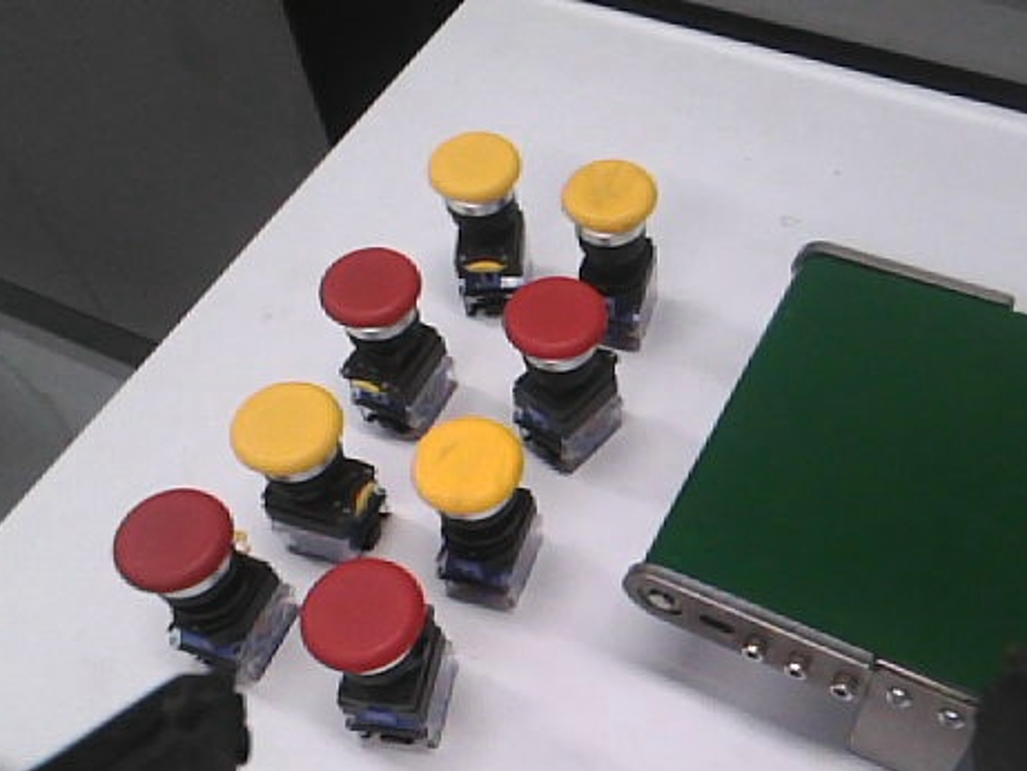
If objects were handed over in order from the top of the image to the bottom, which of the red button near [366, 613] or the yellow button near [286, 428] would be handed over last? the red button
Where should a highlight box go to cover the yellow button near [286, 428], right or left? left
